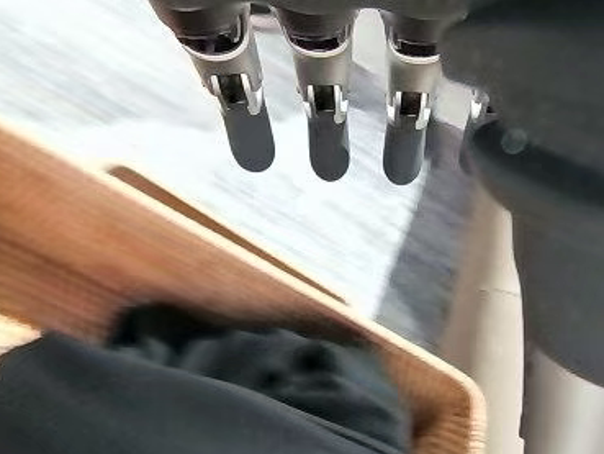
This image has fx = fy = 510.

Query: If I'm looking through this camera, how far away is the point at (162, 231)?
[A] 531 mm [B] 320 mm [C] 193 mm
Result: [B]
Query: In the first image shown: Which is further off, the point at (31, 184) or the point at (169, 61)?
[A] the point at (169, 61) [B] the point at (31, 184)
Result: [A]
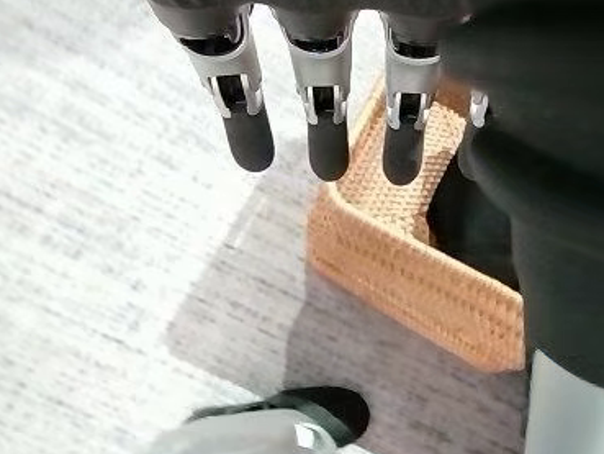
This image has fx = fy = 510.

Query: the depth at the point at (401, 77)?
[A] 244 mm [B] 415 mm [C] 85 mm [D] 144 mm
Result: [D]
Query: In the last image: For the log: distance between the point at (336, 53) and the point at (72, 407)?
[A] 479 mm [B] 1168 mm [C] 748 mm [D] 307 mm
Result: [A]
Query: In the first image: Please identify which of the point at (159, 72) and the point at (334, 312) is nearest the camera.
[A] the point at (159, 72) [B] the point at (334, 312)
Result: [B]
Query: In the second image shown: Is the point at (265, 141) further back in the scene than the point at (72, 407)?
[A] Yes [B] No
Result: [B]
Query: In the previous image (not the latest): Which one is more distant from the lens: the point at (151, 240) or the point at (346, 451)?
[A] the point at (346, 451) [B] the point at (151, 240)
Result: [B]
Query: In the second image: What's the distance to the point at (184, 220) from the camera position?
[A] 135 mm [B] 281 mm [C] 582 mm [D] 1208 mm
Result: [C]
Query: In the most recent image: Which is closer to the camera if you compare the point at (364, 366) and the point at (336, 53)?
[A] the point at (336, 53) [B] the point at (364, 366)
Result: [A]
